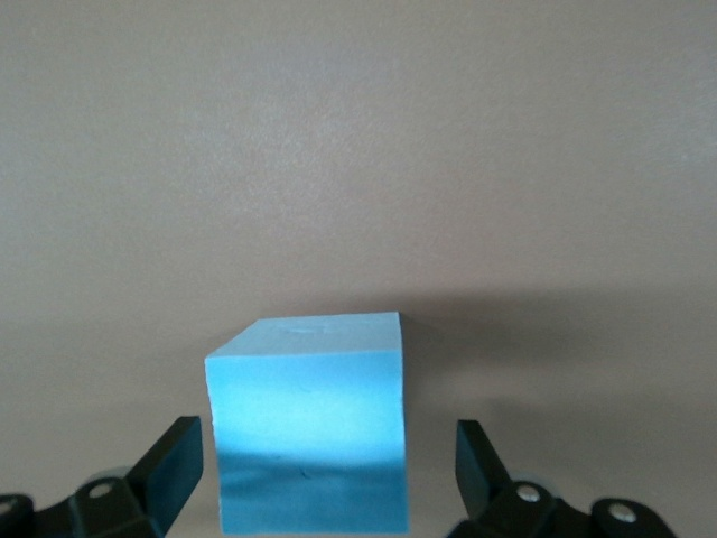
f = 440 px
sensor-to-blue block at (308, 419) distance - 12.6 cm
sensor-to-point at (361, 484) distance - 12.6 cm
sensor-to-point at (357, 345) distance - 13.1 cm
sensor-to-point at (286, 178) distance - 18.2 cm
